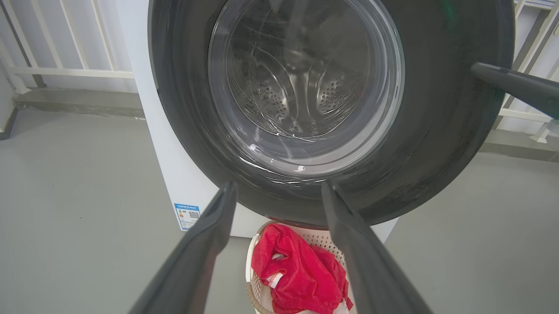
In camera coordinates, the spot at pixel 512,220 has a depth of 0.70 m.
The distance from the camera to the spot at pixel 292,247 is 0.46 m.
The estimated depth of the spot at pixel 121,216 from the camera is 0.69 m.
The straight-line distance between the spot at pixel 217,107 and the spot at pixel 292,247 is 0.33 m.
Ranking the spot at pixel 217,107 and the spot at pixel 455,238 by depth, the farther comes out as the spot at pixel 455,238.
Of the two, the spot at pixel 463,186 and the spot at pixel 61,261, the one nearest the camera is the spot at pixel 61,261.
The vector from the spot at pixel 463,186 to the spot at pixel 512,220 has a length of 0.19 m.
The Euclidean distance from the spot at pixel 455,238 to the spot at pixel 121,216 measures 1.07 m.
